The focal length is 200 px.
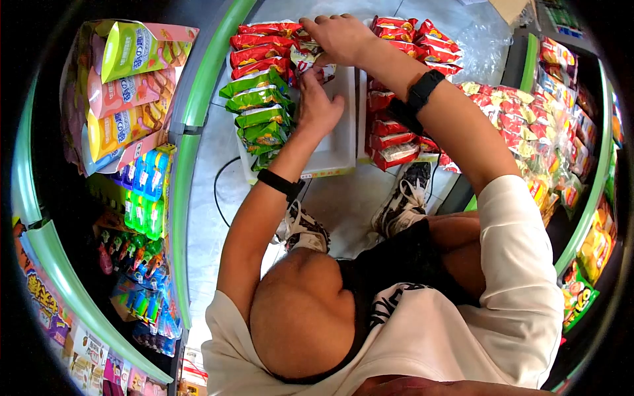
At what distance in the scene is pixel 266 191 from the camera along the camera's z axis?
0.314 m

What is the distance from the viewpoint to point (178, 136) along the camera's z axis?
0.290 metres

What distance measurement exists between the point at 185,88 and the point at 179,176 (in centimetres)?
17.2

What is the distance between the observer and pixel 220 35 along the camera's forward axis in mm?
218

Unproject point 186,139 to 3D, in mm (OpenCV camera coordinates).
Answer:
(-240, -101, 296)

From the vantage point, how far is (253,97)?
11.79 inches

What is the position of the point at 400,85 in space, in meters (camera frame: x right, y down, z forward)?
(0.106, -0.146, 0.226)

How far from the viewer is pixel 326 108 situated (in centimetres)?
33.6

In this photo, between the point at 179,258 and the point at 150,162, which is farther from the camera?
the point at 179,258

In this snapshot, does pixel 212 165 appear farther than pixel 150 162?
Yes

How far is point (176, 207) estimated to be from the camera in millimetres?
359

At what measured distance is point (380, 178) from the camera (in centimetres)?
59.1

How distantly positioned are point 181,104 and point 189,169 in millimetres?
139

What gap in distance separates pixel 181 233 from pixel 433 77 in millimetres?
582

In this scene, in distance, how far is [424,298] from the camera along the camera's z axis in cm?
19.6

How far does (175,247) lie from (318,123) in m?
0.446

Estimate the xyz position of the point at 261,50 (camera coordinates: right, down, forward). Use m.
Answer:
(-0.097, -0.236, 0.260)

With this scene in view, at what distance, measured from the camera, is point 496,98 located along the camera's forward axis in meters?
0.354

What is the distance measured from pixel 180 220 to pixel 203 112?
0.256 m

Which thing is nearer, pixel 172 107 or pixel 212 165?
pixel 172 107

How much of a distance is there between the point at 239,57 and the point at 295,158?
8.03 inches
